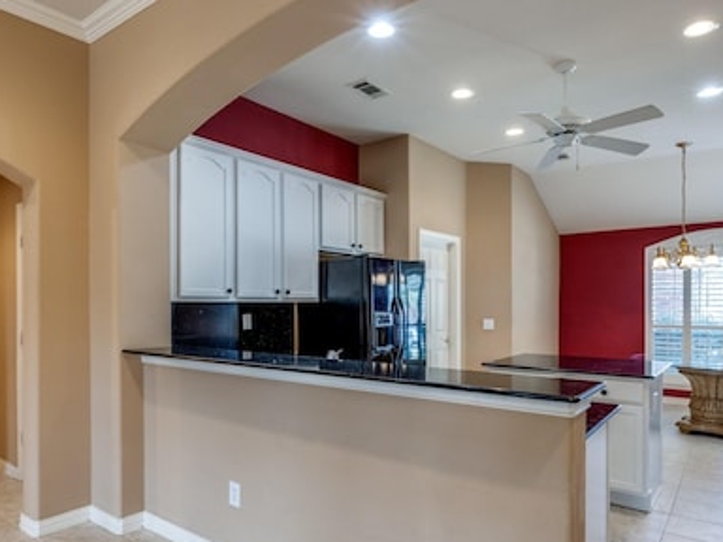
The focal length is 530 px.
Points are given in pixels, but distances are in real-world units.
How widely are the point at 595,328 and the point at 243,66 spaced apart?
679cm

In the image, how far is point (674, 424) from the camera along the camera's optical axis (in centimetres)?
588

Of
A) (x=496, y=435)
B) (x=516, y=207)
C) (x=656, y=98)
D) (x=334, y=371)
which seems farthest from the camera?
(x=516, y=207)

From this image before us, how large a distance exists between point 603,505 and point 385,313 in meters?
2.54

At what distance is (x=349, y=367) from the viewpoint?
7.50ft

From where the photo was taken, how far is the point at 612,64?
152 inches

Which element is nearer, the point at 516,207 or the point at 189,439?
the point at 189,439

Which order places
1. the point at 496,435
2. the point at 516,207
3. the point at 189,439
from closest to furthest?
the point at 496,435
the point at 189,439
the point at 516,207

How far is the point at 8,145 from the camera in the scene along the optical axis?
3062mm

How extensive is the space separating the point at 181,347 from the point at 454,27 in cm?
265

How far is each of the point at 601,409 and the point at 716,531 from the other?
169 cm

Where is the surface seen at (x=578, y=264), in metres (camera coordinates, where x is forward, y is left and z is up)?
(8.04, -3.29, 0.08)

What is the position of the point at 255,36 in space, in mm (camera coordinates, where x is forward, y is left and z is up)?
(2476, 478, 1043)

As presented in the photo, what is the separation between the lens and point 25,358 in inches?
126

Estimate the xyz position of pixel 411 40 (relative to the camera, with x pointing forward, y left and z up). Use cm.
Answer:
(355, -32, 147)

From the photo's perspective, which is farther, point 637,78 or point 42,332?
point 637,78

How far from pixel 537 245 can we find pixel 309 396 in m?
5.60

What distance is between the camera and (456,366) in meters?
6.01

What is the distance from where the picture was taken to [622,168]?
6.61 m

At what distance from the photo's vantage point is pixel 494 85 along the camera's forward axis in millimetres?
4245

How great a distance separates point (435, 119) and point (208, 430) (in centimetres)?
346

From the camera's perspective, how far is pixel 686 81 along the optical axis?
4.16m

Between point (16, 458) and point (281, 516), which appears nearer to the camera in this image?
point (281, 516)
